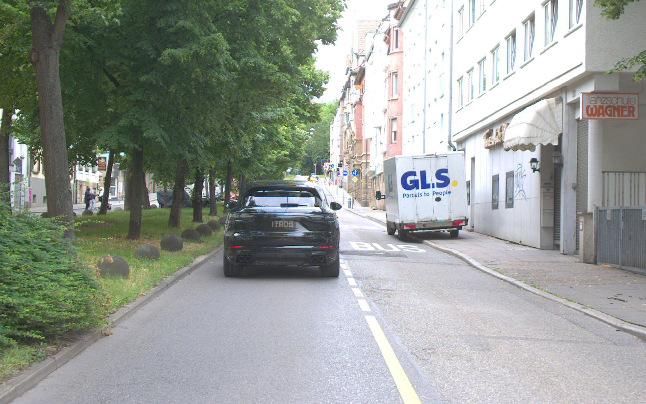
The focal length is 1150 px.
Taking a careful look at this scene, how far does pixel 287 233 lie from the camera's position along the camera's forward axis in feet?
60.4

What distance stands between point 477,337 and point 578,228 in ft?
51.7

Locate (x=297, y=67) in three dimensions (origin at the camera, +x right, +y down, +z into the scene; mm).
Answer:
(-571, -3184, 28275)

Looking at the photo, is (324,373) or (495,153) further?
(495,153)

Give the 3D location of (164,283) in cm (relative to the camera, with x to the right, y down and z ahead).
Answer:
(-230, 125, 1694)

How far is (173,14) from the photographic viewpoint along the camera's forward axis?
2459cm

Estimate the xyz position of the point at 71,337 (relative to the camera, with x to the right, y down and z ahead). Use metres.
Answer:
(-2.14, 1.19, 9.90)

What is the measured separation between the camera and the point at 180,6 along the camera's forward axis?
974 inches

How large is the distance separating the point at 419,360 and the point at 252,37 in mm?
18794

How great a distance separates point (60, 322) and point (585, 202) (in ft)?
64.9

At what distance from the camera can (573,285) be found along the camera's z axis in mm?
21031

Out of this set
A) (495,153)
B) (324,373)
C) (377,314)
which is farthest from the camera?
(495,153)

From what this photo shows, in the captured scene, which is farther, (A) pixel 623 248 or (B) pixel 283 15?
(B) pixel 283 15

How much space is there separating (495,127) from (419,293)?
21468 millimetres

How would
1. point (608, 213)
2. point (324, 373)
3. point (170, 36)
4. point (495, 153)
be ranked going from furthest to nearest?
1. point (495, 153)
2. point (608, 213)
3. point (170, 36)
4. point (324, 373)

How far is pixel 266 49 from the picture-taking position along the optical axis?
2745 centimetres

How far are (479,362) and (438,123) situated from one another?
50.6 metres

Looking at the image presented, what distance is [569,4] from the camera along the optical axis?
27.8 m

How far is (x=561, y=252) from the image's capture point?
30.0m

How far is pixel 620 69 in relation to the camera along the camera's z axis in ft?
81.2

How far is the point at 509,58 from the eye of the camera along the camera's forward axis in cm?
3617

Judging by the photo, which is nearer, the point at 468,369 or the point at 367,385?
the point at 367,385

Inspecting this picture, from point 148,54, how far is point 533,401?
17.0m
